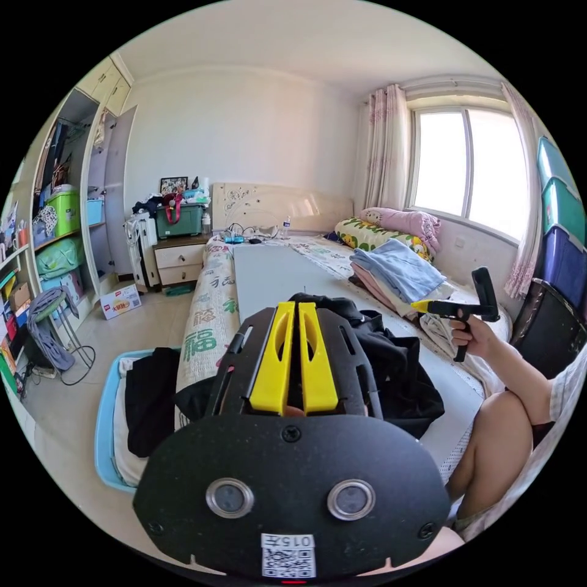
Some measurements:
Pixel 295,254 lies at roughly 1.30 m from the camera.
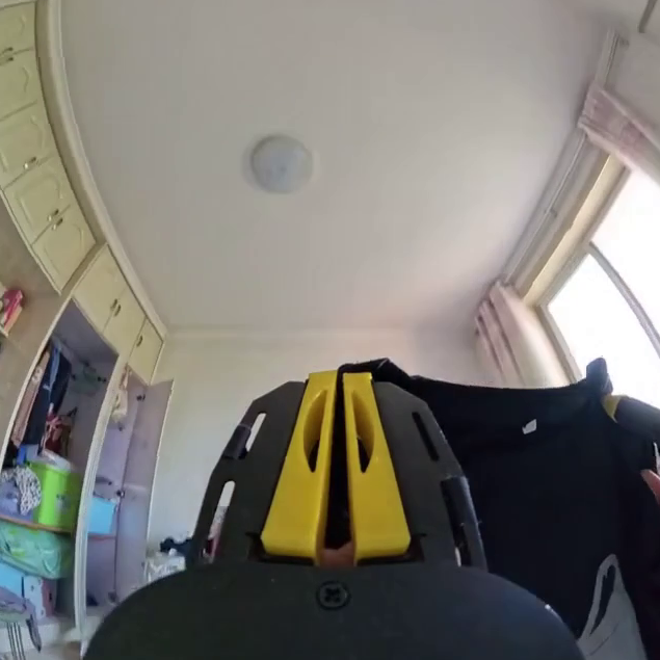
Pixel 115,462 lies at roughly 2.11 m from the camera.
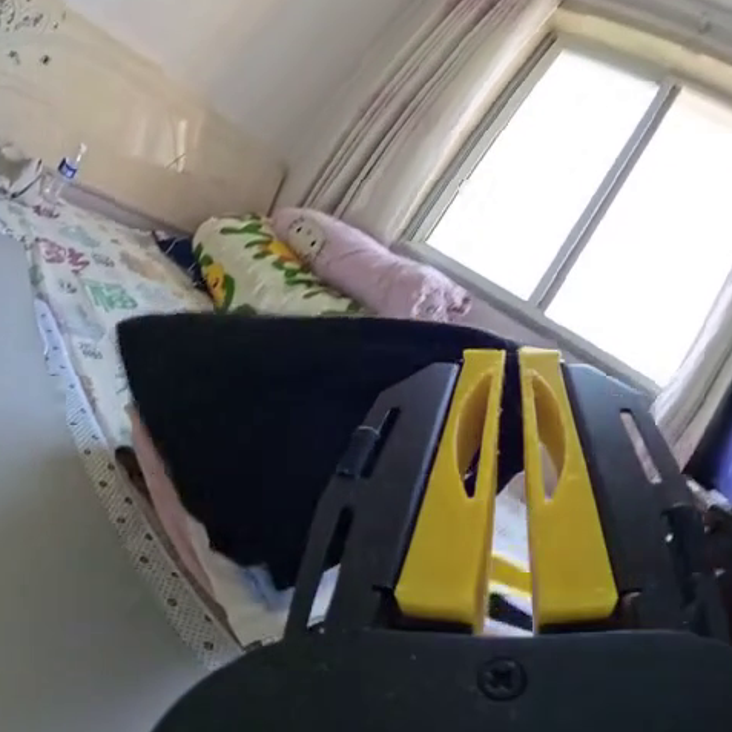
Pixel 347,194 lies at roughly 2.30 m from the camera.
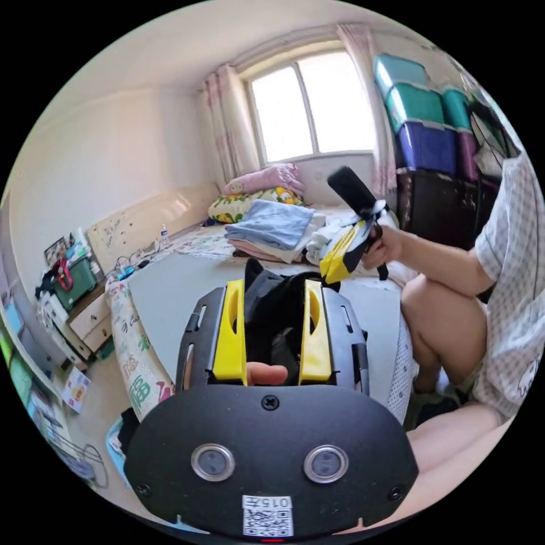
Pixel 209,187 lies at roughly 2.40 m from the camera.
